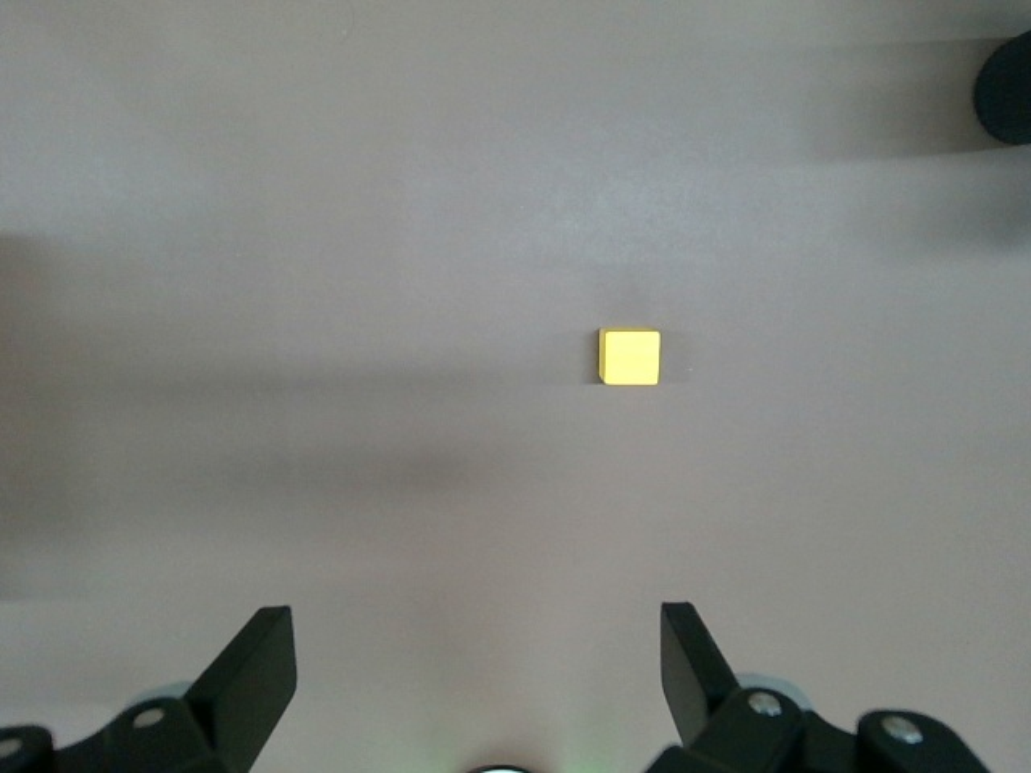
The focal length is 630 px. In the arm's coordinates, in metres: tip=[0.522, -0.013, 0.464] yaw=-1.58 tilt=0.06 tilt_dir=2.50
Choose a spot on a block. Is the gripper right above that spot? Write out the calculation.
Block: at (630, 359)
Going straight down, the gripper lands at: (519, 373)
Error right in the image ≈ 0.104 m
Error up in the image ≈ 0.018 m
Image right, in the arm's axes = (cos(yaw), sin(yaw)) = (cos(-1.58), sin(-1.58)) = (-0.009, -1.000)
Image up, in the arm's axes = (-sin(yaw), cos(yaw)) = (1.000, -0.009)
Move = error right × image right + error up × image up = 0.104 × (-0.009, -1.000) + 0.018 × (1.000, -0.009) = (0.017, -0.104) m
New position = tip + move = (0.522, -0.013) + (0.017, -0.104) = (0.539, -0.117) m
Distance to move = √(0.017² + (-0.104)²) = 0.105 m
Lined up (within 0.02 m)? 0.105 ≥ 0.02, so no
